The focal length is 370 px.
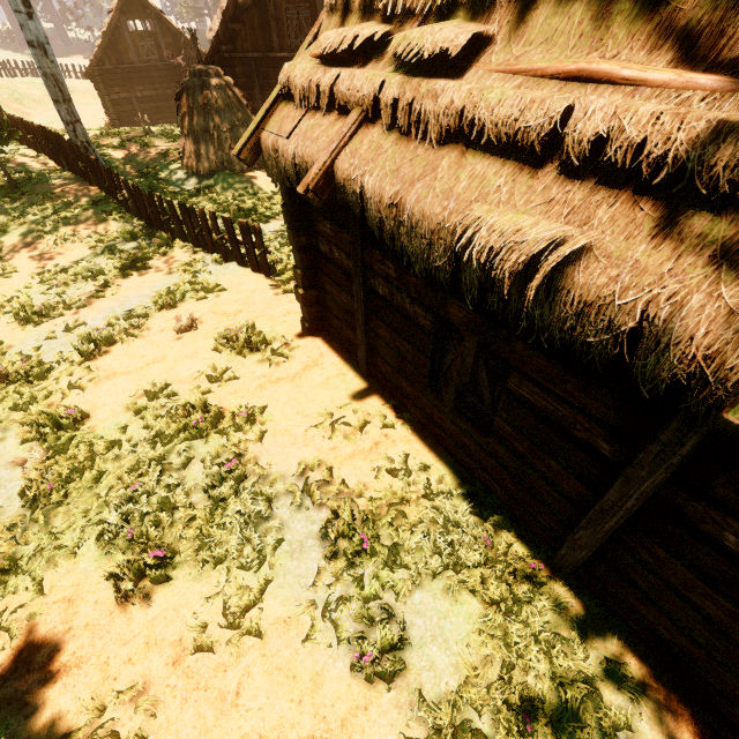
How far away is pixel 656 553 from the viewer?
3.13m

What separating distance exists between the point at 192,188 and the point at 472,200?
46.6ft

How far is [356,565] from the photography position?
14.2ft

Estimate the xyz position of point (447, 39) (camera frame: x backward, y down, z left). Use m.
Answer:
(-3.15, -2.81, -0.66)

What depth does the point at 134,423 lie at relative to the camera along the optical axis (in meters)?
6.03

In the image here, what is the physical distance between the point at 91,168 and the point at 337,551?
14551mm

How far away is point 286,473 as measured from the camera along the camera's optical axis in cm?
527

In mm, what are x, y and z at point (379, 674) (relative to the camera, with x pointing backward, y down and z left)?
(-3537, 2924, -94)

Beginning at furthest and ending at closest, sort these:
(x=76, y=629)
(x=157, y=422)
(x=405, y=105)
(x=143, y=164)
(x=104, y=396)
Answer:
1. (x=143, y=164)
2. (x=104, y=396)
3. (x=157, y=422)
4. (x=76, y=629)
5. (x=405, y=105)

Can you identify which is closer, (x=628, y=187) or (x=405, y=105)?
(x=628, y=187)

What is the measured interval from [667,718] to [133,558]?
18.2 feet

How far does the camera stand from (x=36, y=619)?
160 inches

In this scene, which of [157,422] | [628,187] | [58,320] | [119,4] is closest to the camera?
[628,187]

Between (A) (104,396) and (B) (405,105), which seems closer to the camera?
(B) (405,105)

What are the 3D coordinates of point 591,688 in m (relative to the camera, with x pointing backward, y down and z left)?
(-3.40, 2.94, -2.04)

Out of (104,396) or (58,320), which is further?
(58,320)

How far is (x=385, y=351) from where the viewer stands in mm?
5750

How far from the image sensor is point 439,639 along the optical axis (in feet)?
12.6

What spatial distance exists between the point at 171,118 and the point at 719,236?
37525 millimetres

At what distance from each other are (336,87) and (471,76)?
5.69ft

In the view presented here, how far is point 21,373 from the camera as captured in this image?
6574 millimetres

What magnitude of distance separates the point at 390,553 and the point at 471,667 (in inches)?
51.1

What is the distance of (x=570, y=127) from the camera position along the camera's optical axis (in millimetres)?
2379
